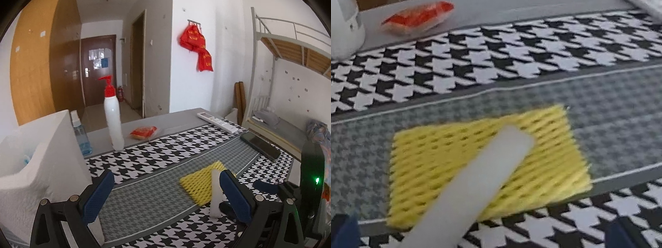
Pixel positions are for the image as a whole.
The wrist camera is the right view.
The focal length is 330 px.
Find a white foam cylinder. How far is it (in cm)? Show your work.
Location: (463, 207)
Opposite edges: (436, 198), (471, 227)
Size in the image = sqrt((471 - 436)**2 + (227 - 198)**2) = 45 px
Actual size ~ 2.2 cm
Distance from the camera = focal length * actual size / size in the image = 330 * 2.2 / 45 = 16.1 cm
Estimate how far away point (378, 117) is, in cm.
25.1
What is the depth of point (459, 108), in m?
0.246
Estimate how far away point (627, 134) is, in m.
0.201
